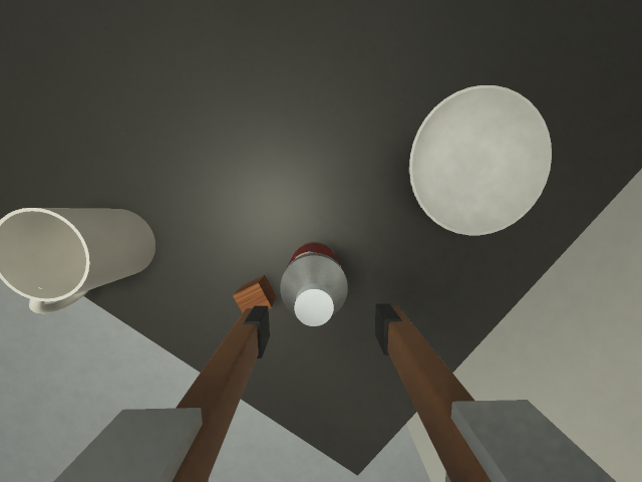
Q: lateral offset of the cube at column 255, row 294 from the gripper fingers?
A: Approximately 3.1 in to the left.
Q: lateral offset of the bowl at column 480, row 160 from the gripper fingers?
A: Approximately 8.3 in to the right.
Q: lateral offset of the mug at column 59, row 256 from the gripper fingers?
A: Approximately 12.0 in to the left.
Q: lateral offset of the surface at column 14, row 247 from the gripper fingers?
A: Approximately 12.0 in to the left.
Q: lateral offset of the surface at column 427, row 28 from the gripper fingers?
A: Approximately 5.2 in to the right.
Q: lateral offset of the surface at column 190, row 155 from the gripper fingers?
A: Approximately 6.5 in to the left.
